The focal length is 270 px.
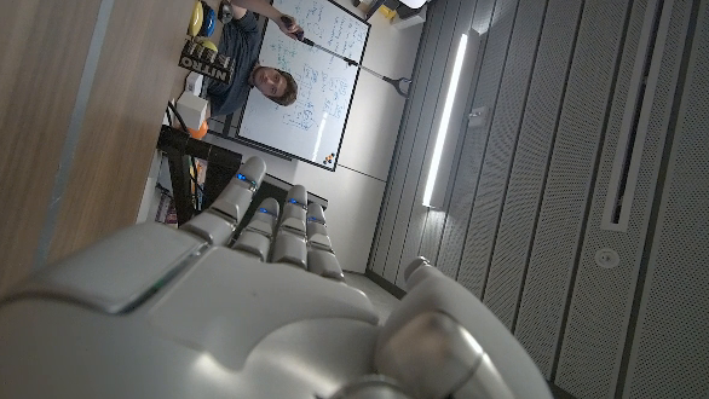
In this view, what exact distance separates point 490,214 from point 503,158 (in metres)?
0.318

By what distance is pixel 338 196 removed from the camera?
2502 mm

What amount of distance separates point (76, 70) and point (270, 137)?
6.025ft

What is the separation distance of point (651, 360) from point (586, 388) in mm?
240

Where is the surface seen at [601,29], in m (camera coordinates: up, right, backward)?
(0.748, 1.175, -1.346)

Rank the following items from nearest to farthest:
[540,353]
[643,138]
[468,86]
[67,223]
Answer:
[67,223] → [643,138] → [540,353] → [468,86]

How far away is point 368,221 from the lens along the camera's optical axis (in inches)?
104.67

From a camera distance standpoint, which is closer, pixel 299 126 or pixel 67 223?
pixel 67 223

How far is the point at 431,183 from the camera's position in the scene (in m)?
1.966

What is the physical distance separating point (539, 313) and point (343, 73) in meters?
1.959

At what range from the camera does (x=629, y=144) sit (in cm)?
115.5

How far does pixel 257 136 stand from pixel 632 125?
2.008 m

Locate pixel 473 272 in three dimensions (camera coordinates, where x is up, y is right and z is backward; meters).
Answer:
(-0.407, 0.709, -1.639)

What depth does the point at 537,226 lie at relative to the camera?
4.567ft

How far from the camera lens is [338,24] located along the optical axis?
2.154m

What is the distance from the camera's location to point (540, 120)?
1.509m

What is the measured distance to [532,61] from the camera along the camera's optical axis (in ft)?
5.335

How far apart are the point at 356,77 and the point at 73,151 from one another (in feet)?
7.308

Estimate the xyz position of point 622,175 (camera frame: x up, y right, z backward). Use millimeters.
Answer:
(88, 1094, -1155)

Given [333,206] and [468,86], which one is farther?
[333,206]

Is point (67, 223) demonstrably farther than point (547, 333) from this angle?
No

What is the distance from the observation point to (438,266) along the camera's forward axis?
1885mm

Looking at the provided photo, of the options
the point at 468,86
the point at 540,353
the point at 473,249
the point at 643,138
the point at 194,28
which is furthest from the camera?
the point at 468,86
